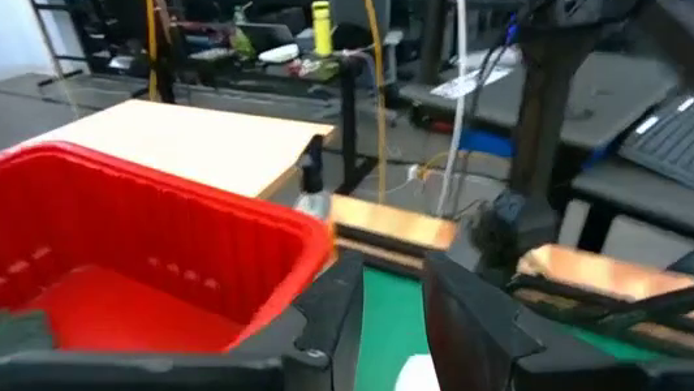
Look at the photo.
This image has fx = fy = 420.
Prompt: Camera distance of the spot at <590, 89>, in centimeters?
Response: Roughly 91.5 centimeters.

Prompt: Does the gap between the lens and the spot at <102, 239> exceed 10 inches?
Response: Yes.

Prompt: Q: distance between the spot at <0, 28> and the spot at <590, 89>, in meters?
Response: Roughly 4.719 meters.

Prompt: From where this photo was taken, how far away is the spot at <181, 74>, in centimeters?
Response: Roughly 236.4 centimeters.

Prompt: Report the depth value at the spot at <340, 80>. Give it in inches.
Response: Roughly 86.2 inches.

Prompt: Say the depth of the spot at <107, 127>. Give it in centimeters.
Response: Roughly 115.7 centimeters.

